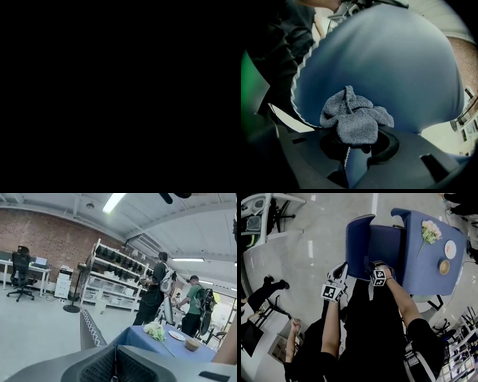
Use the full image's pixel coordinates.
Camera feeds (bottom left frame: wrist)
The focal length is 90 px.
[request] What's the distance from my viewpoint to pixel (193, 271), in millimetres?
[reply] 4515 mm
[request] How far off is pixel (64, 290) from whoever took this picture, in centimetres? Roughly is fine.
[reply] 259 cm
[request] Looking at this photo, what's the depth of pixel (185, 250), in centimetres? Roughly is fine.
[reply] 316 cm
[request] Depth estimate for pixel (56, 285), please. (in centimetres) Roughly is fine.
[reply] 246 cm
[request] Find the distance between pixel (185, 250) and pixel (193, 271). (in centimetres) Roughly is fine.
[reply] 217 cm
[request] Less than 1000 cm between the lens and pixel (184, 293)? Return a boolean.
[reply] True
